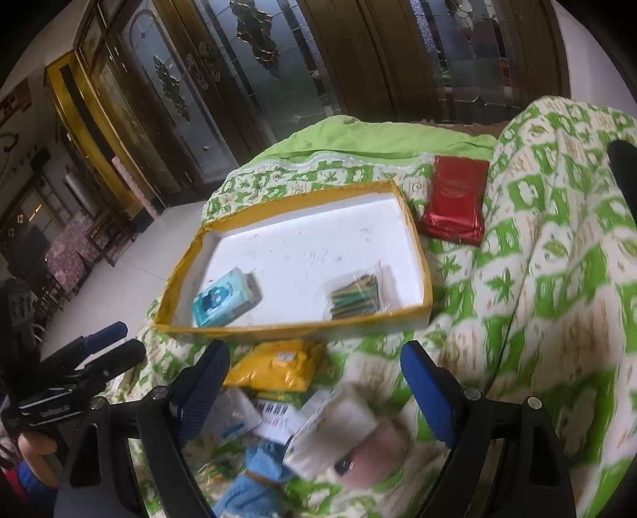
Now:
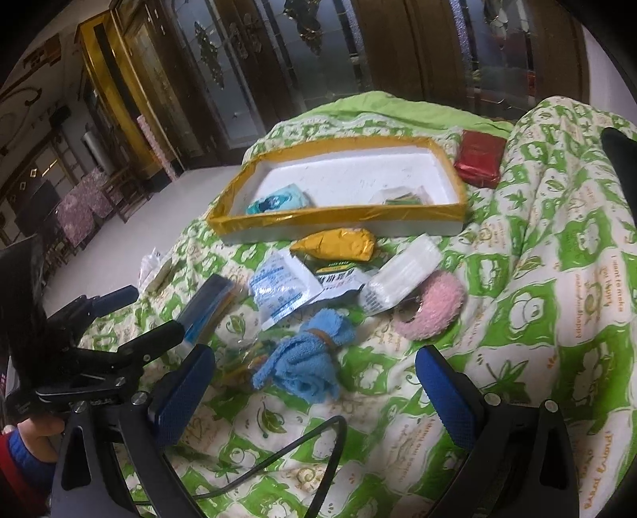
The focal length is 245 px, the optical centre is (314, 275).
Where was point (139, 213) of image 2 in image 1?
[126, 255]
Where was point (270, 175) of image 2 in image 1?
[218, 248]
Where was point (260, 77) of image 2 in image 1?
[223, 108]
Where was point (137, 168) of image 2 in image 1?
[118, 210]
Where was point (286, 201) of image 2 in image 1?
[227, 297]
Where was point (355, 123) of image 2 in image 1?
[309, 165]
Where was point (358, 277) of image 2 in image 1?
[290, 422]
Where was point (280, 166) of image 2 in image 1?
[229, 234]
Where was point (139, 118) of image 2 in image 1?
[114, 160]
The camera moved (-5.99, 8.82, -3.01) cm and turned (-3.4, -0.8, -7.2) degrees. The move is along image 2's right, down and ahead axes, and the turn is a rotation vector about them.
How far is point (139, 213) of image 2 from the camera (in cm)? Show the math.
Match in image 1: (126, 255)
Lens distortion: too large to triangulate
Estimated depth ≈ 200.4 cm
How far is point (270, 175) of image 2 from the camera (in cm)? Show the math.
Match in image 1: (218, 248)
Lens distortion: too large to triangulate
Estimated depth ≈ 39.2 cm
